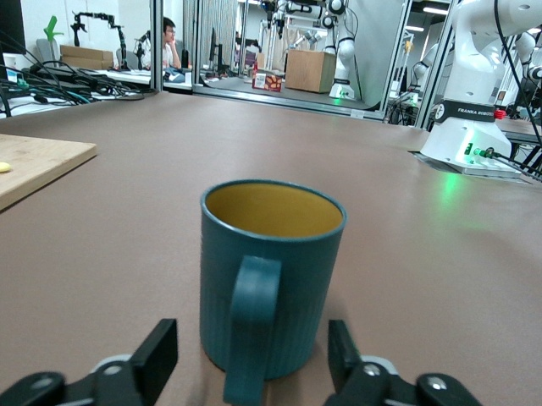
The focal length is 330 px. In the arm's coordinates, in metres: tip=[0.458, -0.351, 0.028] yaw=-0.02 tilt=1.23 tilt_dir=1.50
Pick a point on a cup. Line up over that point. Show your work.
Cup: pixel (271, 255)
Going straight down, the gripper lands at: (253, 330)
Error right in the image ~ 0.005 m
Error up in the image ~ -0.001 m
Image right, in the arm's axes = (cos(yaw), sin(yaw)) = (cos(-0.02), sin(-0.02)) = (1.000, -0.020)
Image up, in the arm's axes = (-sin(yaw), cos(yaw)) = (0.020, 1.000)
Move = error right * image right + error up * image up = 0.005 * (1.000, -0.020) + (-0.001) * (0.020, 1.000) = (0.005, -0.001) m
Goal = tip + move = (0.458, -0.351) + (0.005, -0.001) = (0.463, -0.352) m
Length of the move = sqrt(0.005**2 + (-0.001)**2) = 0.005 m
Lined up to begin with (within 0.02 m)? 0.005 < 0.02, so yes
